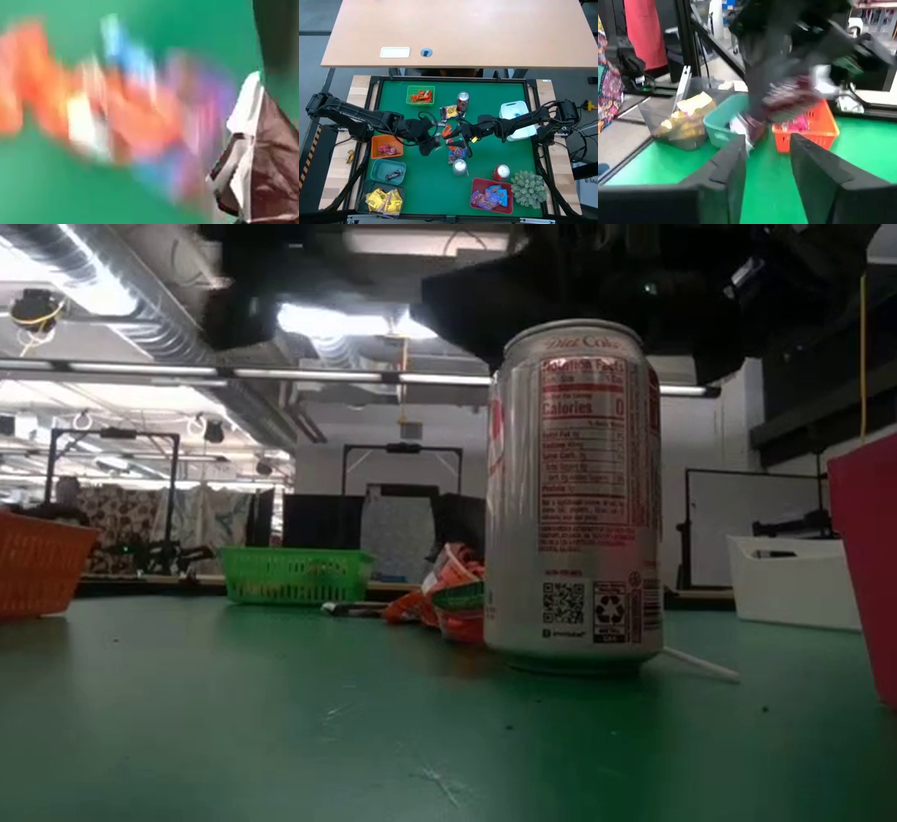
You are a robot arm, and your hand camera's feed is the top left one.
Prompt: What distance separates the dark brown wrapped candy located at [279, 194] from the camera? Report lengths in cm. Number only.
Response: 7.8

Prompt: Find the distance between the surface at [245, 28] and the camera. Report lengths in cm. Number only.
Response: 36.6

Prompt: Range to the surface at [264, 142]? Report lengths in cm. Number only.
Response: 8.1

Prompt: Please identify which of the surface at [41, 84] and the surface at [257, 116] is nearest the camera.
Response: surface at [257, 116]

